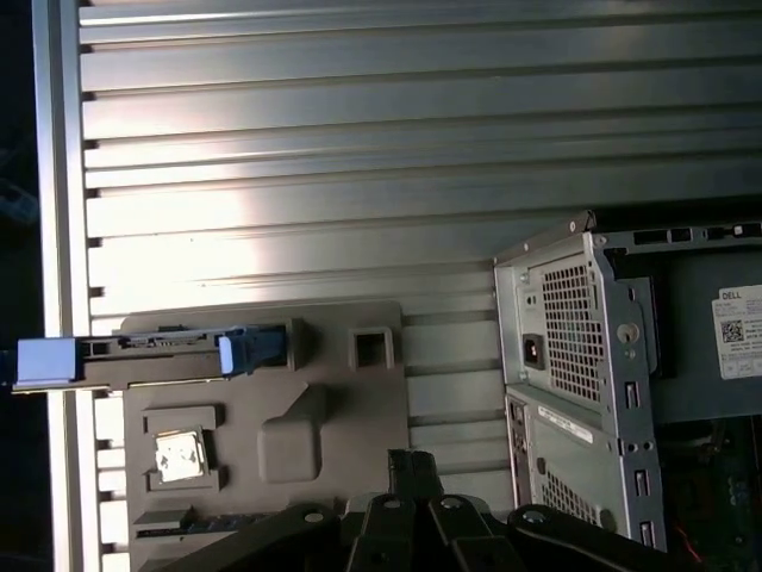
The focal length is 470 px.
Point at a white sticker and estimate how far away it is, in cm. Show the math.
Location: (736, 310)
Edges: (736, 287), (736, 378)
Size in the image = 378 - 287 = 91 px
Actual size ≈ 4.3 cm
Distance from the camera = focal length * actual size / size in the image = 470 * 4.3 / 91 = 22.2 cm
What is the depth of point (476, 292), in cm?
37.8
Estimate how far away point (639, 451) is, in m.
0.20
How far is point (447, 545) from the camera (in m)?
0.09
